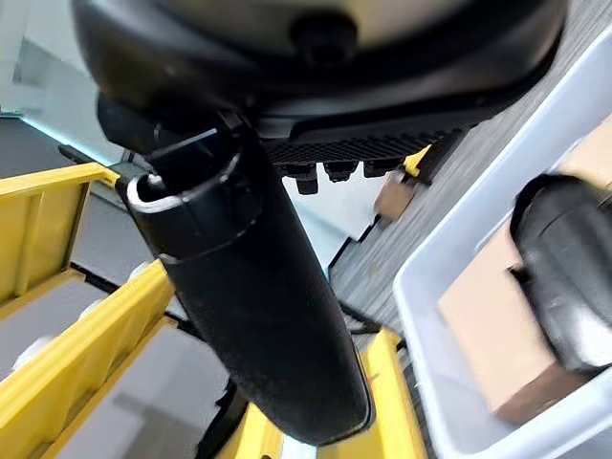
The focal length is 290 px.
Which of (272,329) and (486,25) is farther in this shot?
(272,329)

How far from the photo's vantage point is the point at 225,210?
65mm

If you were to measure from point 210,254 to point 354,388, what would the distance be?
6.3cm

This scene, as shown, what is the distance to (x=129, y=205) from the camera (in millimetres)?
64

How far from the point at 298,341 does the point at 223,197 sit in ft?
0.14

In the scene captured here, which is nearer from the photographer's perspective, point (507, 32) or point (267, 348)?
point (507, 32)

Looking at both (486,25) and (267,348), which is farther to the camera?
(267,348)

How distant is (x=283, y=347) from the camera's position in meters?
0.08

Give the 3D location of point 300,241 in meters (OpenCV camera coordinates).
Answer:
(-0.001, 0.001, 0.076)

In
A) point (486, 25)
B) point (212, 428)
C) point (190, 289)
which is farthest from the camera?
point (212, 428)

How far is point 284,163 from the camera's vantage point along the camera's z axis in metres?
0.09

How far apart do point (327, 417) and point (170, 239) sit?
0.07 metres

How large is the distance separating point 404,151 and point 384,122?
0.057 ft

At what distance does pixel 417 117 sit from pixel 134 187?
6.4 centimetres

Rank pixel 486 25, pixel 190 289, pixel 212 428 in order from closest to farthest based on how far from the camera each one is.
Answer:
pixel 486 25 < pixel 190 289 < pixel 212 428

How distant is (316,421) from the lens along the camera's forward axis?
9.0 cm

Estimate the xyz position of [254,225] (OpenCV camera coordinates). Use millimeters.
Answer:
(-12, -3, 69)

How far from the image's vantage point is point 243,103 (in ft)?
0.20

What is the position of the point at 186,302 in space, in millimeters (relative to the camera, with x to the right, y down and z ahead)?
(-30, 17, 74)

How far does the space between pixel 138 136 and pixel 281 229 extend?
0.04 m

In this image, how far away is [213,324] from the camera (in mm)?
75

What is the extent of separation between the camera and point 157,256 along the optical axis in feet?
0.23

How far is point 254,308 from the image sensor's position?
7.3 cm
